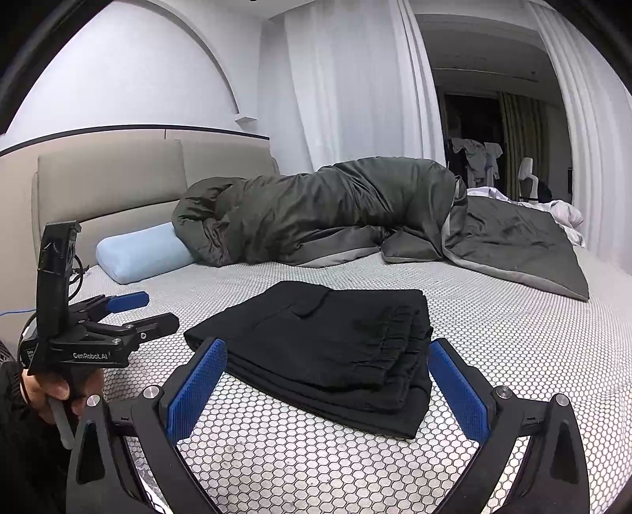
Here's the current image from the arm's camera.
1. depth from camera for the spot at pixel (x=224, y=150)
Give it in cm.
164.8 cm.
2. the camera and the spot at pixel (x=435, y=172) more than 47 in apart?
No.
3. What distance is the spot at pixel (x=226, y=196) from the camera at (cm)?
89.7 cm.
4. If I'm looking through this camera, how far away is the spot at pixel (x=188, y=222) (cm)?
83.2 cm.
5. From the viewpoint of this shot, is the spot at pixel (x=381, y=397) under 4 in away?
No.
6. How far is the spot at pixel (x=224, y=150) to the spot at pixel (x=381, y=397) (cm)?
197.8 cm.
